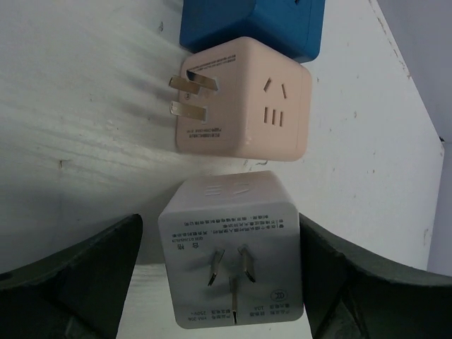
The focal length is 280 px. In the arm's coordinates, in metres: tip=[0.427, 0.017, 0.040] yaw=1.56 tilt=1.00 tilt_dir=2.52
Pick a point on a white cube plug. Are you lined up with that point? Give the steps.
White cube plug: at (233, 248)
Where the gripper would land if lowered vertically: (182, 207)
Gap right in the picture ~ -0.021 m (measured parallel to the ground, though from here the point appears right of the landing spot)
Gap up in the picture ~ -0.002 m
Picture right, in the arm's axes = (cos(yaw), sin(yaw)) = (cos(1.56), sin(1.56)) = (0.011, 1.000)
Picture up, in the arm's axes = (-sin(yaw), cos(yaw)) = (-1.000, 0.011)
Move = gap right * picture right + gap up * picture up = -0.021 * (0.011, 1.000) + (-0.002) * (-1.000, 0.011) = (0.002, -0.021) m
Target = tip + move = (0.427, 0.017) + (0.002, -0.021) = (0.429, -0.004) m
Distance to move = sqrt(0.002**2 + (-0.021)**2) = 0.021 m
Lined up (within 0.02 m)? 0.021 >= 0.02, so no
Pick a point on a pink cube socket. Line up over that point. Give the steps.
Pink cube socket: at (244, 99)
Where the gripper would land if lowered vertically: (182, 207)
Gap right in the picture ~ -0.002 m
Gap up in the picture ~ 0.060 m
Picture right, in the arm's axes = (cos(yaw), sin(yaw)) = (cos(1.56), sin(1.56)) = (0.011, 1.000)
Picture up, in the arm's axes = (-sin(yaw), cos(yaw)) = (-1.000, 0.011)
Move = gap right * picture right + gap up * picture up = -0.002 * (0.011, 1.000) + 0.060 * (-1.000, 0.011) = (-0.060, -0.001) m
Target = tip + move = (0.427, 0.017) + (-0.060, -0.001) = (0.367, 0.016) m
Distance to move = sqrt((-0.060)**2 + (-0.001)**2) = 0.060 m
Lined up before the move (within 0.02 m)? 0.060 >= 0.02, so no
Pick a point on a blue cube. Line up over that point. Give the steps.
Blue cube: at (255, 25)
Where the gripper would land if lowered vertically: (182, 207)
Gap right in the picture ~ 0.005 m
Gap up in the picture ~ 0.094 m
Picture right, in the arm's axes = (cos(yaw), sin(yaw)) = (cos(1.56), sin(1.56)) = (0.011, 1.000)
Picture up, in the arm's axes = (-sin(yaw), cos(yaw)) = (-1.000, 0.011)
Move = gap right * picture right + gap up * picture up = 0.005 * (0.011, 1.000) + 0.094 * (-1.000, 0.011) = (-0.094, 0.006) m
Target = tip + move = (0.427, 0.017) + (-0.094, 0.006) = (0.333, 0.023) m
Distance to move = sqrt((-0.094)**2 + 0.006**2) = 0.094 m
Lined up before the move (within 0.02 m)? 0.094 >= 0.02, so no
